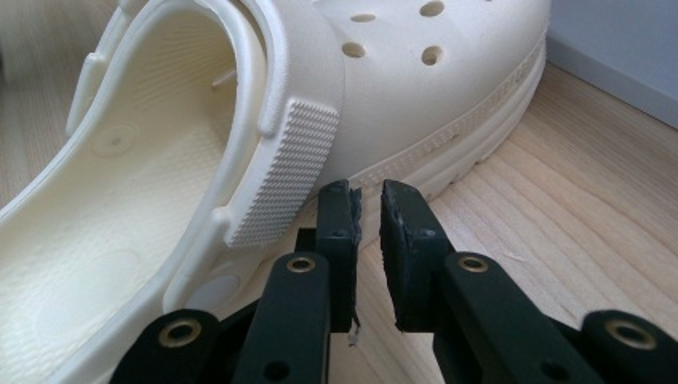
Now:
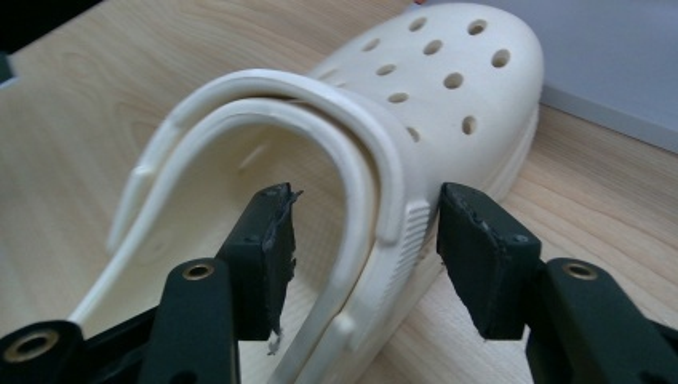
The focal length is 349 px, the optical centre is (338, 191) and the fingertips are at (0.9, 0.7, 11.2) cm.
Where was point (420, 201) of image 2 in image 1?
[321, 105]
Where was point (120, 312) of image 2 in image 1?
[72, 195]
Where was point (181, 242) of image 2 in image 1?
[143, 143]
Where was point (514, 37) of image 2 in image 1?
out of view
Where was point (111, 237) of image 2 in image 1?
[68, 121]
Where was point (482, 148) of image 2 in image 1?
[441, 82]
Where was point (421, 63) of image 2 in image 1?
out of view
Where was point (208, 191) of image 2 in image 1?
[172, 96]
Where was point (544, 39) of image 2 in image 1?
out of view
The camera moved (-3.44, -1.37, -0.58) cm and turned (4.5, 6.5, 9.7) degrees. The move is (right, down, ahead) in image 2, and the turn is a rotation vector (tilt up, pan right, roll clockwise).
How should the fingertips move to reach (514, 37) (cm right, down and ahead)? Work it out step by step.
Same point in image 1: out of view, so can't triangulate
Depth by eye ≈ 13.4 cm
Right of the camera = (x − centre x) × depth ÷ focal length = (514 − 338) × 13.4 ÷ 349 = 6.8 cm
Down from the camera = (y − centre y) × depth ÷ focal length = (37 − 191) × 13.4 ÷ 349 = -5.9 cm
From the fingertips = (right, down, depth) − fingertips = (6.8, -5.9, 13.4) − (0.9, 0.7, 11.2) = (5.9, -6.6, 2.2) cm
Between the fingers? no
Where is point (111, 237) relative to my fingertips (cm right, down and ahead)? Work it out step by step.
Same point in image 1: (68, 121)
Lens distortion: small
Corrected for the turn = (68, 121) rotated by (-4.5, -6.5, -9.7) degrees = (-6, 197)
Shift in x = -6 − 111 = -117 px
Pixels from centre = -6 − 338 = -344 px
Depth = (focal length × move right − pixels from centre × move ahead) ÷ shift = (349 × (-3.44) − (-344) × (-0.58)) ÷ (-117) = (-1200.56 − 199.52) ÷ (-117) = -1400.08 ÷ (-117) = 12.0 cm
Right of the camera = (x − centre x) × depth ÷ focal length = (111 − 338) × 12.0 ÷ 349 = -7.8 cm
Down from the camera = (y − centre y) × depth ÷ focal length = (237 − 191) × 12.0 ÷ 349 = 1.6 cm
From the fingertips = (right, down, depth) − fingertips = (-7.8, 1.6, 12.0) − (0.9, 0.7, 11.2) = (-8.7, 0.9, 0.8) cm
Between the fingers? no
